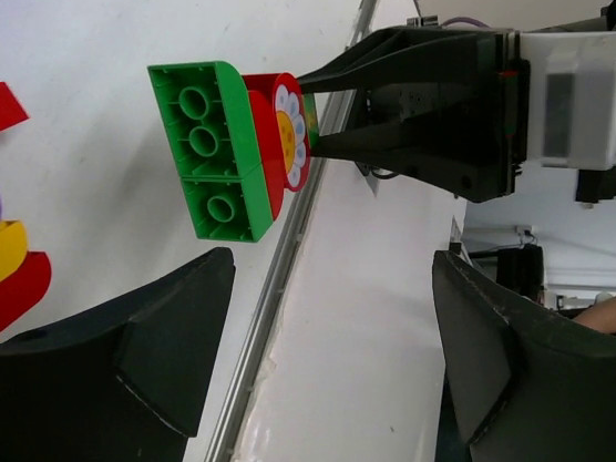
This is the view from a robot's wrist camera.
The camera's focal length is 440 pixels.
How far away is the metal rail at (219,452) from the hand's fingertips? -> Roughly 294 millimeters.
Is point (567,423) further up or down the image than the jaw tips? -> Down.
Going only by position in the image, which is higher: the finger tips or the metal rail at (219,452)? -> The finger tips.
